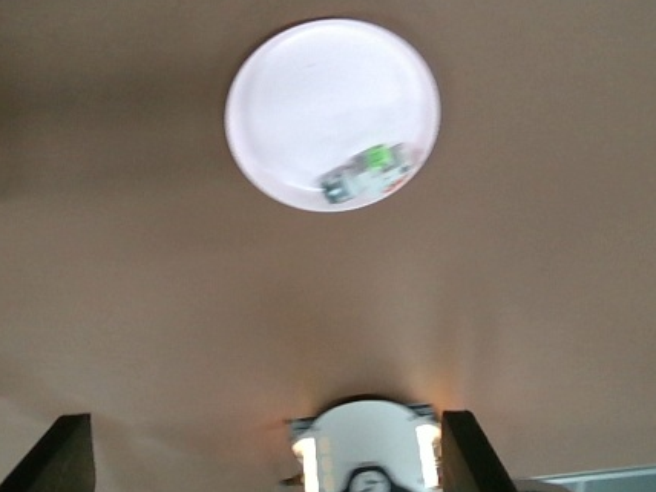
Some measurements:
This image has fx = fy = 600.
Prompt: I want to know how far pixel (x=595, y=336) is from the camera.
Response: Maybe 28.4 inches.

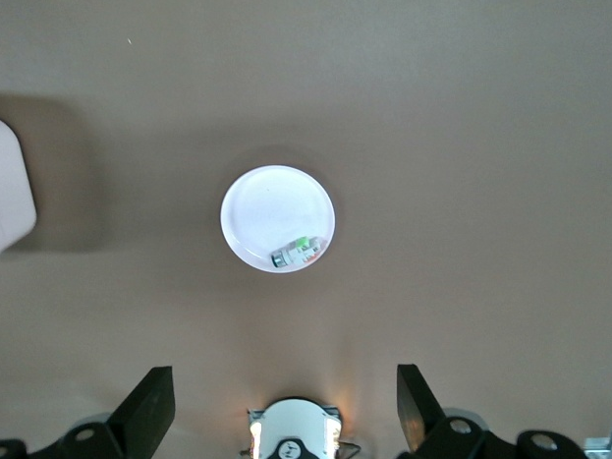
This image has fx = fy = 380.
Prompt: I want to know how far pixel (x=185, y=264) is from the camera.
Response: Maybe 26.3 inches.

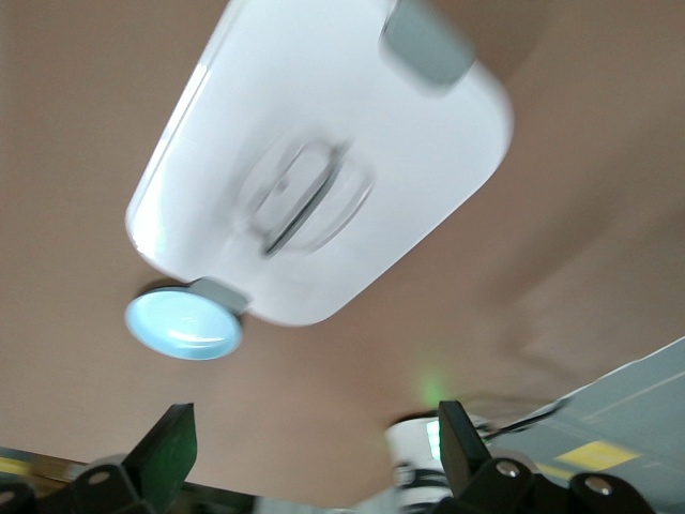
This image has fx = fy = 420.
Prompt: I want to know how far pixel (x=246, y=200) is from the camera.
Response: Maybe 14.7 inches.

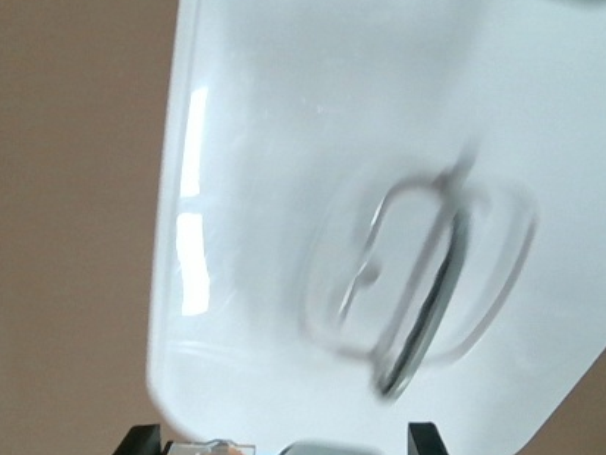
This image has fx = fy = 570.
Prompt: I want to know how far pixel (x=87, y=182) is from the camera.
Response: Maybe 16.7 inches.

